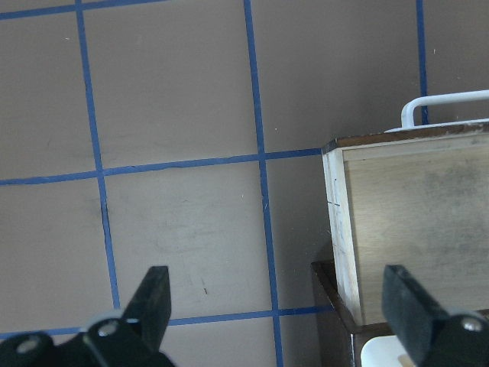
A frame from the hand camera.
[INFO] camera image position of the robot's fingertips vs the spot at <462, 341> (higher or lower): higher
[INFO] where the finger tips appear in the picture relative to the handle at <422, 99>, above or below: below
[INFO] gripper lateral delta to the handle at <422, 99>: 15.9 cm to the right
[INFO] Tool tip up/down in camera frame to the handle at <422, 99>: up
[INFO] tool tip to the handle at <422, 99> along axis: 23.0 cm
